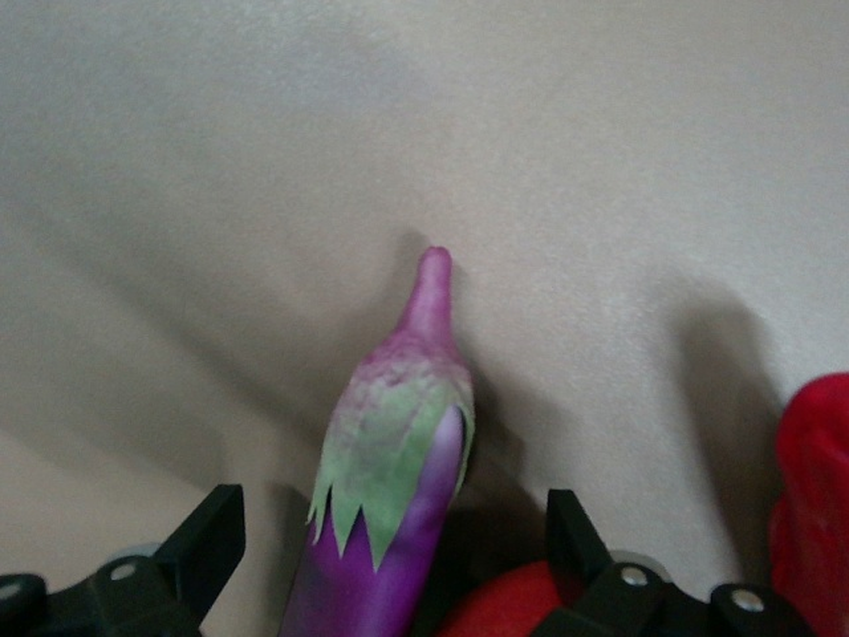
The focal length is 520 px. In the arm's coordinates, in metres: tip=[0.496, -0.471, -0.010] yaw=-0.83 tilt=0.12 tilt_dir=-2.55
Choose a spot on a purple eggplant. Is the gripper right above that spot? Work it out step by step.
Purple eggplant: pixel (402, 424)
Where the gripper would land: (396, 518)
Offset right in the image ~ 0.006 m
Offset up in the image ~ 0.050 m
Image right, in the arm's axes = (cos(yaw), sin(yaw)) = (cos(-0.83), sin(-0.83)) = (0.675, -0.738)
Image up, in the arm's axes = (-sin(yaw), cos(yaw)) = (0.738, 0.675)
Move = offset right * image right + offset up * image up = 0.006 * (0.675, -0.738) + 0.050 * (0.738, 0.675) = (0.041, 0.029) m
Target = tip + move = (0.496, -0.471) + (0.041, 0.029) = (0.537, -0.442) m
Length of the move = sqrt(0.041**2 + 0.029**2) = 0.050 m
Lined up (within 0.02 m)? 0.050 >= 0.02, so no
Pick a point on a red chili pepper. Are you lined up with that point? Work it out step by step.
Red chili pepper: pixel (809, 530)
Where the gripper would land: (396, 518)
Offset right in the image ~ 0.105 m
Offset up in the image ~ 0.017 m (measured parallel to the ground, though from here the point appears below the landing spot)
Image right, in the arm's axes = (cos(yaw), sin(yaw)) = (cos(-0.83), sin(-0.83)) = (0.675, -0.738)
Image up, in the arm's axes = (-sin(yaw), cos(yaw)) = (0.738, 0.675)
Move = offset right * image right + offset up * image up = 0.105 * (0.675, -0.738) + 0.017 * (0.738, 0.675) = (0.083, -0.066) m
Target = tip + move = (0.496, -0.471) + (0.083, -0.066) = (0.579, -0.537) m
Length of the move = sqrt(0.083**2 + (-0.066)**2) = 0.106 m
Lined up (within 0.02 m)? 0.106 >= 0.02, so no
